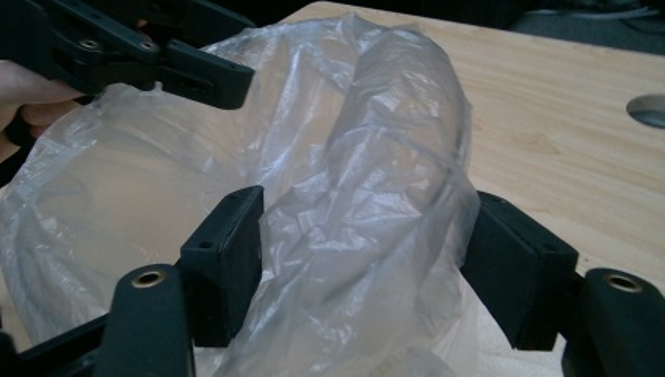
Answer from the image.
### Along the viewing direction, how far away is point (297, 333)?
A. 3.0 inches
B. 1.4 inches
A

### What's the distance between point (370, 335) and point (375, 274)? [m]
0.014 metres

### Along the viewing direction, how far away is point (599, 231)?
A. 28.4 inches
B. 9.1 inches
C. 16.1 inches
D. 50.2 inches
B

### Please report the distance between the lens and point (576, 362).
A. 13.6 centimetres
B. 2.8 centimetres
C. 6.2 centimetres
C

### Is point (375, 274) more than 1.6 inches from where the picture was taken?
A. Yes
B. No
A

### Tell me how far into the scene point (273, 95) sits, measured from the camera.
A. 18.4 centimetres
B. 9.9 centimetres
A

